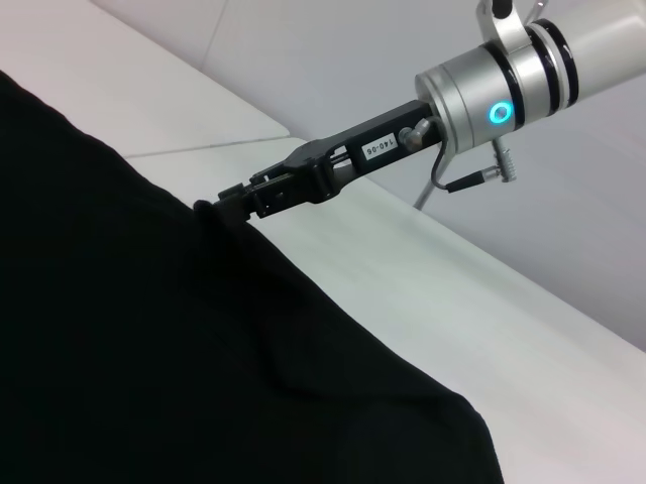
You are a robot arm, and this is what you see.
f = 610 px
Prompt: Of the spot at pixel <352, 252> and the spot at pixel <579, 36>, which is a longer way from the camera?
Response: spot at pixel <352, 252>

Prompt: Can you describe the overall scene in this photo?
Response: A silver robot arm with a black gripper reaches in from the upper right toward a large piece of black fabric. The fabric lies on a white surface, with a pale grey background behind it. A small ring on the arm glows blue.

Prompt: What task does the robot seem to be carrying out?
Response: Handling a black cloth

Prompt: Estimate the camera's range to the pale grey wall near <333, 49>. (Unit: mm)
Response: 848

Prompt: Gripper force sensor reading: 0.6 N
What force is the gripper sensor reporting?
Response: The gripper force sensor is reporting 0.6 N.

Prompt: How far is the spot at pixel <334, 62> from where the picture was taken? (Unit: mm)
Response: 851

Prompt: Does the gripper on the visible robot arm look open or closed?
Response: Closed, pinching the fabric

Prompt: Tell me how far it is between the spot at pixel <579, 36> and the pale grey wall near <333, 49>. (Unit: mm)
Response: 548

